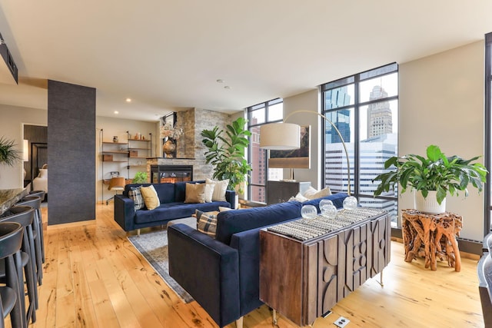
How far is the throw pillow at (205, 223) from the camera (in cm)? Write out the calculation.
Edges: (212, 211), (212, 236)
True span ≈ 21.3 cm
Apparent span = 236 - 211 = 25 px
Focal length ≈ 230 px
Distance = focal length * true span / apparent span = 230 * 21.3 / 25 = 196.0 cm
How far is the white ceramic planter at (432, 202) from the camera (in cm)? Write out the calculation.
Edges: (414, 202), (446, 202)
True span ≈ 38.6 cm
Apparent span = 446 - 414 = 32 px
Distance = focal length * true span / apparent span = 230 * 38.6 / 32 = 277.4 cm
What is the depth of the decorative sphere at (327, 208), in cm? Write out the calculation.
Edges: (328, 199), (328, 218)
True span ≈ 16.5 cm
Apparent span = 218 - 199 = 19 px
Distance = focal length * true span / apparent span = 230 * 16.5 / 19 = 199.7 cm
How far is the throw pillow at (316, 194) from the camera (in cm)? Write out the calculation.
Edges: (303, 195), (331, 191)
True span ≈ 36.3 cm
Apparent span = sqrt((331 - 303)^2 + (195 - 191)^2) = 28 px
Distance = focal length * true span / apparent span = 230 * 36.3 / 28 = 298.2 cm
